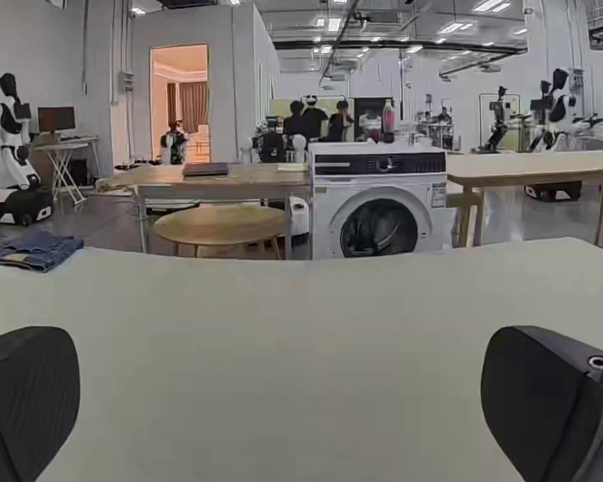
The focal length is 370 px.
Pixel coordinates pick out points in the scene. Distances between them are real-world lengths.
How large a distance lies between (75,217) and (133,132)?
10.219 feet

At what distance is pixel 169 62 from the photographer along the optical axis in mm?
5734

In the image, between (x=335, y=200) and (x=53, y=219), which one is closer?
(x=335, y=200)

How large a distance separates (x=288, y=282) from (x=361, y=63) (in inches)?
297.03

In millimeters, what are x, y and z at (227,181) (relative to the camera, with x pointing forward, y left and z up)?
(1547, 320, 251)

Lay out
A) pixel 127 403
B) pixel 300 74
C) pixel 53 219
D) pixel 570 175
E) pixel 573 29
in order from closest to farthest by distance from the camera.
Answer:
pixel 127 403
pixel 570 175
pixel 53 219
pixel 573 29
pixel 300 74

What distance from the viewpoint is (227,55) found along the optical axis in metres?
5.628

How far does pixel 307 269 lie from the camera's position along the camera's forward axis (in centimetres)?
104.7

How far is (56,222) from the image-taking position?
10.546ft

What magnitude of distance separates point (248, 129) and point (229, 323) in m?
5.778

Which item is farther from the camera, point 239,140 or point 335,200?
point 239,140

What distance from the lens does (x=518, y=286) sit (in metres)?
0.850

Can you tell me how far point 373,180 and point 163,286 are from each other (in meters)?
0.935

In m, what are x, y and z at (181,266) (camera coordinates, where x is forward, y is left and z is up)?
(1.054, 0.350, -0.083)

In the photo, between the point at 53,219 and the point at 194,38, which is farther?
the point at 194,38

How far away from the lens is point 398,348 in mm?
668

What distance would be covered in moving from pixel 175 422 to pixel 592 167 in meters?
2.059

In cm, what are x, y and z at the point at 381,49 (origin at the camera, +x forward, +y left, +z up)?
(701.2, -180.0, 403.9)

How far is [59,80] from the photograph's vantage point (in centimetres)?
461.1

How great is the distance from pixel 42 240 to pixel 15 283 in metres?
0.271

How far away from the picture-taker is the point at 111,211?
3.816m

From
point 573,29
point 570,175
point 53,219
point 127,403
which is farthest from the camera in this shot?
point 573,29

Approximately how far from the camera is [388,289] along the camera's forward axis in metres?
0.915
